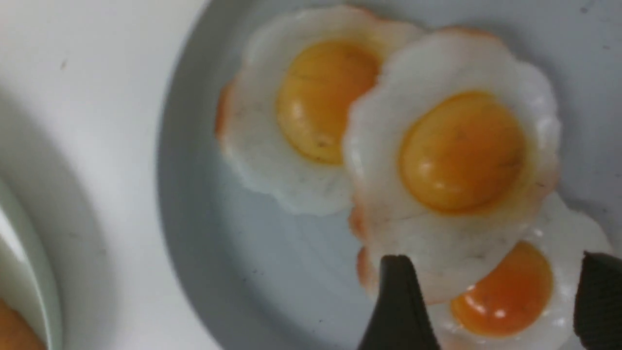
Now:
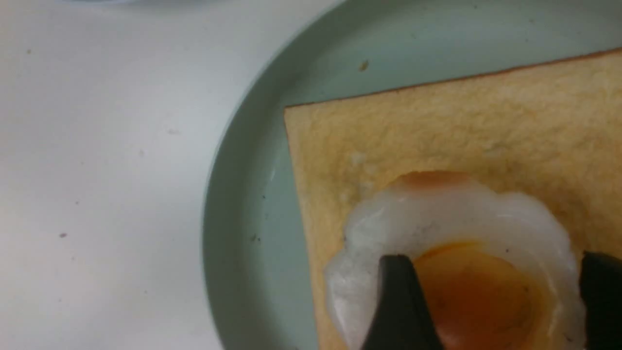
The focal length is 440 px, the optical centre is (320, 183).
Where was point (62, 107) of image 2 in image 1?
out of view
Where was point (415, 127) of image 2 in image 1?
out of view
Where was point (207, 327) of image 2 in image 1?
out of view
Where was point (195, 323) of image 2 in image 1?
out of view
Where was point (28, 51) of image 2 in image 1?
out of view
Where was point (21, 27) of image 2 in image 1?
out of view
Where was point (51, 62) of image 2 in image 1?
out of view
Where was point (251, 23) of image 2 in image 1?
out of view
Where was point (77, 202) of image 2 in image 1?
out of view
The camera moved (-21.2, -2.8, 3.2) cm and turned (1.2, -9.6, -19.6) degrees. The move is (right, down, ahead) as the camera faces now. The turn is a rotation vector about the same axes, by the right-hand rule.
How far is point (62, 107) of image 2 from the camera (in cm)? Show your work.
Same point in image 1: out of view, so can't triangulate
Depth ≈ 20.0 cm
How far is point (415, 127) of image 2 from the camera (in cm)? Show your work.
Same point in image 1: out of view, so can't triangulate
Depth ≈ 14.6 cm
